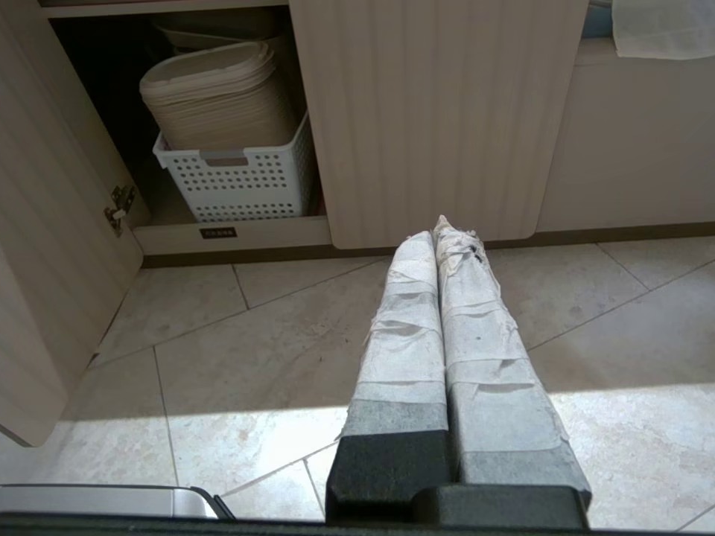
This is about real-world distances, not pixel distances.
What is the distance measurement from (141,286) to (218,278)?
16.2 cm

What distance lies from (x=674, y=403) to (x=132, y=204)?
1046mm

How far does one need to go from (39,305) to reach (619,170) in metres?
0.999

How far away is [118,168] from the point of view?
95.2 cm

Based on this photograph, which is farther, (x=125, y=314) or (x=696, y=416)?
(x=125, y=314)

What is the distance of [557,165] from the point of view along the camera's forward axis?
84.3 cm

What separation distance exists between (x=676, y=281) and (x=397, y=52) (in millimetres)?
698

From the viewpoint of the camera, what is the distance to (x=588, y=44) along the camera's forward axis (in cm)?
71.9

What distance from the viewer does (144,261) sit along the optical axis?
1.053 metres

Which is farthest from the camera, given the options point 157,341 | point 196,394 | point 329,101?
point 157,341

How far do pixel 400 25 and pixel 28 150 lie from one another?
1.869 ft

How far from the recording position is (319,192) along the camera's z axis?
39.76 inches

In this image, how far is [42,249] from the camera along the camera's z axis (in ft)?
2.498

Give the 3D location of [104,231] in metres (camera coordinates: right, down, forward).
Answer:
(-0.454, -0.065, 0.899)

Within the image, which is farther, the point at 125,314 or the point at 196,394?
the point at 125,314

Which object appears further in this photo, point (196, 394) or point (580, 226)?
point (580, 226)

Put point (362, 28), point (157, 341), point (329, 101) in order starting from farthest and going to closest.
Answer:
point (157, 341) > point (329, 101) > point (362, 28)

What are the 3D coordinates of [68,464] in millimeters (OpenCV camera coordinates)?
(-454, 311, 783)

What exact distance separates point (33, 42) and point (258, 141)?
1.144 feet

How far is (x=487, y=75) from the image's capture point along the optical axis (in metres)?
0.714

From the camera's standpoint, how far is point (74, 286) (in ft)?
2.713

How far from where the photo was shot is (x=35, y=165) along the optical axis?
74.8cm

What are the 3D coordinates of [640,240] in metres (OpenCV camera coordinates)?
(0.610, -0.060, 0.978)
